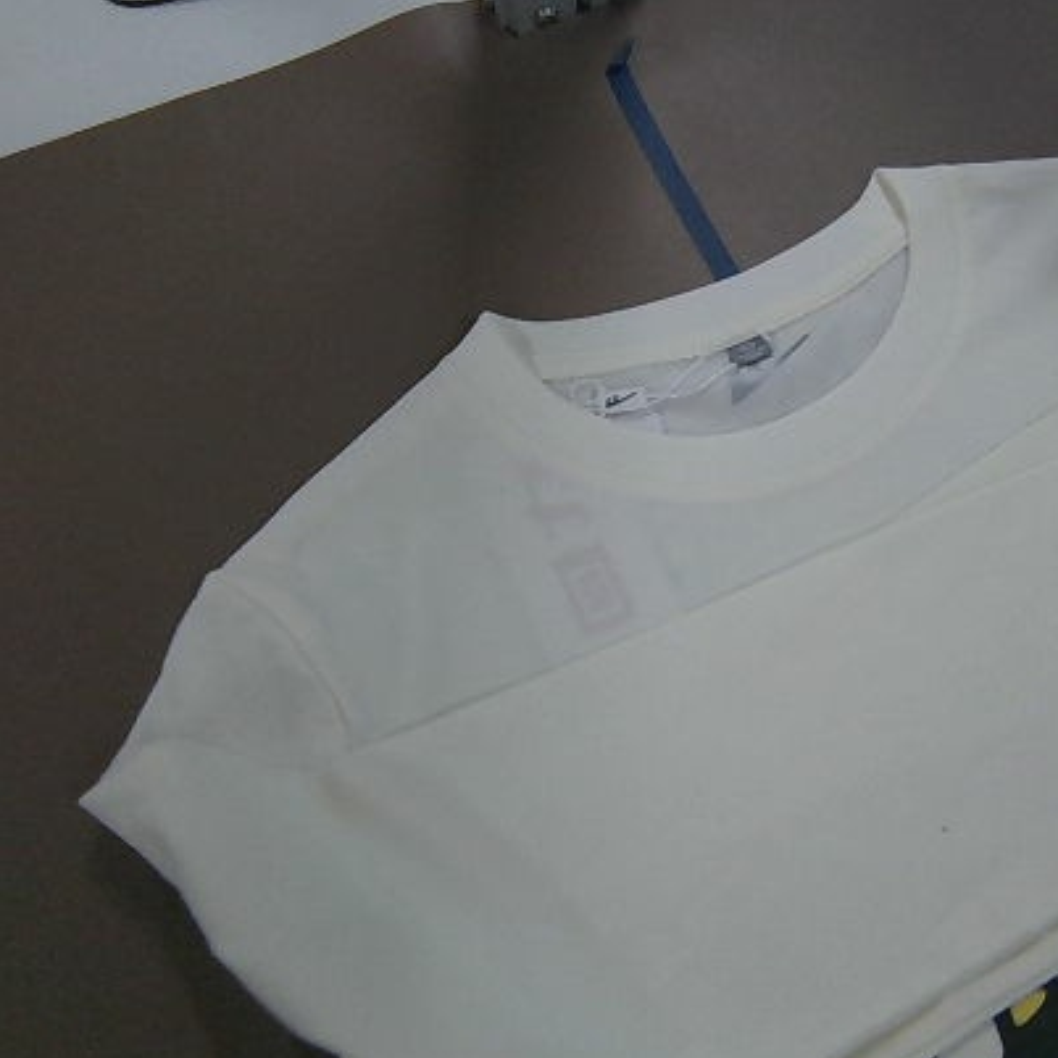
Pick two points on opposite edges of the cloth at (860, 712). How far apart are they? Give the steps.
True span ≈ 26.7 cm
Edges: (603, 315), (1035, 983)
Span in pixels = √((1035 − 603)² + (983 − 315)²) = 796 px
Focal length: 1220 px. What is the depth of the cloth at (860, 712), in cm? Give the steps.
Distance from the camera = focal length × true span ÷ span in pixels = 1220 × 26.7 ÷ 796 = 40.9 cm
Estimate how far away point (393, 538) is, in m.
0.418
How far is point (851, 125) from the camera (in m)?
0.497
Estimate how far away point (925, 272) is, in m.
0.468
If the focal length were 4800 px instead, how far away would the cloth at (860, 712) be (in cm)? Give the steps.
Distance from the camera = focal length × true span ÷ span in pixels = 4800 × 26.7 ÷ 796 = 161.0 cm
